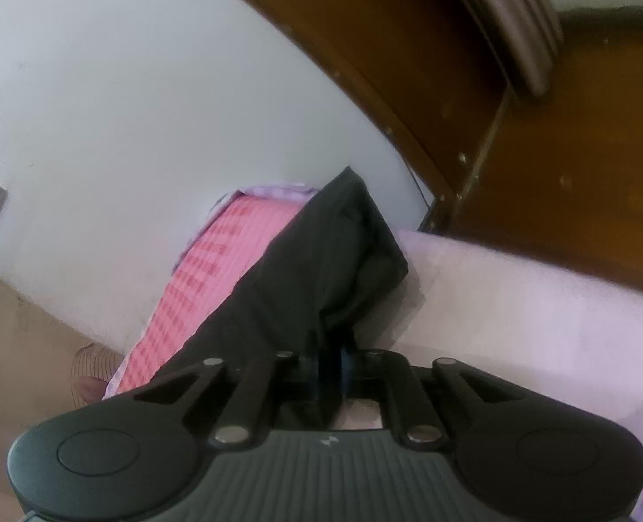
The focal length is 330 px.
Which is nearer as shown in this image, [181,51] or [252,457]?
[252,457]

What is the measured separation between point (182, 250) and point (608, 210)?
0.845 m

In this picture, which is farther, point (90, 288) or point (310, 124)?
point (310, 124)

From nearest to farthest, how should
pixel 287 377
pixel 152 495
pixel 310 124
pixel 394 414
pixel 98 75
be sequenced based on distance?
pixel 152 495, pixel 394 414, pixel 287 377, pixel 98 75, pixel 310 124

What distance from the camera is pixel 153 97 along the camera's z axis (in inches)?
15.06

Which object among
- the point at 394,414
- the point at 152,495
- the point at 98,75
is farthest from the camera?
the point at 98,75

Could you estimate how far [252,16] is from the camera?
16.29 inches

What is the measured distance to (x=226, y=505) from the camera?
1.48 inches

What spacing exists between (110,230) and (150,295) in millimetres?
114

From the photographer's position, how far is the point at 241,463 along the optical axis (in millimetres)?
48

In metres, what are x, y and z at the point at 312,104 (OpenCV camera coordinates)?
(-0.018, -0.259, 0.494)

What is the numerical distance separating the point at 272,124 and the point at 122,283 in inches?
12.97

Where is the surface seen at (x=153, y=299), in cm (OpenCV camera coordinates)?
(-25.1, 5.5, 43.8)

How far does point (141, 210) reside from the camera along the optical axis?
410mm

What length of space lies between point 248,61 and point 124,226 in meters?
0.310

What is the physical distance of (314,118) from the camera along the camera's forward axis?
0.502 meters

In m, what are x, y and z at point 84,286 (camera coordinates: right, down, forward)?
(-0.347, 0.034, 0.384)

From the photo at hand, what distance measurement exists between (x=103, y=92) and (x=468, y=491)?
0.536 metres

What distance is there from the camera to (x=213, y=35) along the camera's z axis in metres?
0.396

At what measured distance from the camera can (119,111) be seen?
0.364 m

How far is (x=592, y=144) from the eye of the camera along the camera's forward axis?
0.583 metres

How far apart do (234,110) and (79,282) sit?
13.58 inches

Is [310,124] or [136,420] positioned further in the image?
[310,124]
